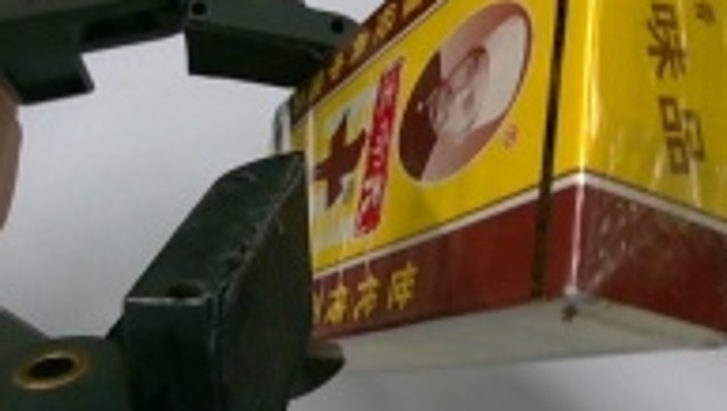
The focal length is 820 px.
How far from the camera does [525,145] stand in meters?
0.086

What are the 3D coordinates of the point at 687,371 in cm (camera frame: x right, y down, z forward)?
(8.0, 4.1, 19.6)

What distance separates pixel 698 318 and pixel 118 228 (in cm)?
27.9

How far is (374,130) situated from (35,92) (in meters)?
0.092

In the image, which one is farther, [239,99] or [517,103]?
[239,99]

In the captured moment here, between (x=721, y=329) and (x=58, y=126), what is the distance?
0.363 meters

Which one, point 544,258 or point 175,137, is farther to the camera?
point 175,137

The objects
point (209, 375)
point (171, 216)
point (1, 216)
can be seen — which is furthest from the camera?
point (171, 216)

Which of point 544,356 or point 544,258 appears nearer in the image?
point 544,258

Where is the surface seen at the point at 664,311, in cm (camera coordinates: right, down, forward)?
(2.9, 1.0, 7.8)

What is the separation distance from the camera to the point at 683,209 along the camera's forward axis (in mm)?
80

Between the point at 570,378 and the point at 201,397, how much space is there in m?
0.155

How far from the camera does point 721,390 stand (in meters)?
0.190

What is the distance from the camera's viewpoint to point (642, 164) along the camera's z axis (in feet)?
0.258

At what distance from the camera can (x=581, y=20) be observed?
82 mm

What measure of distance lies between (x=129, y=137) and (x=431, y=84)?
0.273m

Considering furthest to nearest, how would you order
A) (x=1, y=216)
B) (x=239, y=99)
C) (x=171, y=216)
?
(x=239, y=99) → (x=171, y=216) → (x=1, y=216)

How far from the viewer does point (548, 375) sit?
21.2 centimetres

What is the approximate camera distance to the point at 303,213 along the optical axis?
0.311ft

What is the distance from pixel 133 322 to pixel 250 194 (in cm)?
2.3

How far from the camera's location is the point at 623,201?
0.254ft

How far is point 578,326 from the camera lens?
8.5 cm

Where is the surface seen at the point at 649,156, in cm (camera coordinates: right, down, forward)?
(2.9, -0.5, 7.9)
